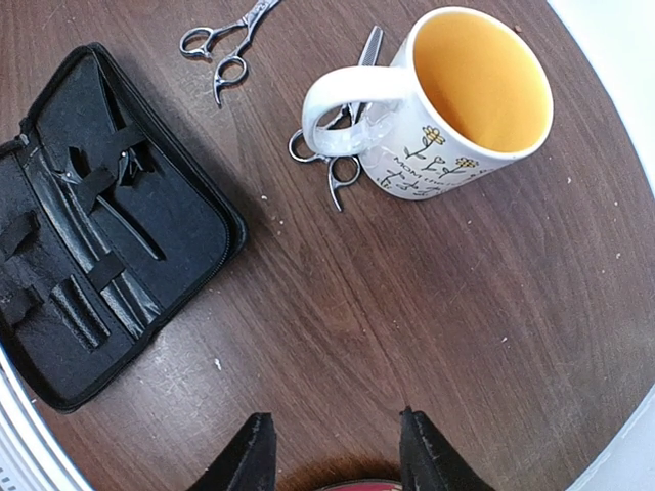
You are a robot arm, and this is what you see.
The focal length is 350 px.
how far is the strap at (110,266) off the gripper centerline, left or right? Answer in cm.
left: 16.2

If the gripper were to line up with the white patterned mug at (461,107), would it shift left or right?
right

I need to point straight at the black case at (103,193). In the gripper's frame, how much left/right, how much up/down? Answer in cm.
left: 16.5 / up: 3.6

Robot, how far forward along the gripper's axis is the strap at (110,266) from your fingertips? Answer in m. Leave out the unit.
0.127

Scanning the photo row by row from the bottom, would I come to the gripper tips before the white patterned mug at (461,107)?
yes

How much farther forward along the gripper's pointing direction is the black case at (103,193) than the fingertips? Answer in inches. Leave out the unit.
5.6

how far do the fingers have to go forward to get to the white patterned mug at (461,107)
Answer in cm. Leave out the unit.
18.4

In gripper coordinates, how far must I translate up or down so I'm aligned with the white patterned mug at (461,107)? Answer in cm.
up: 8.6

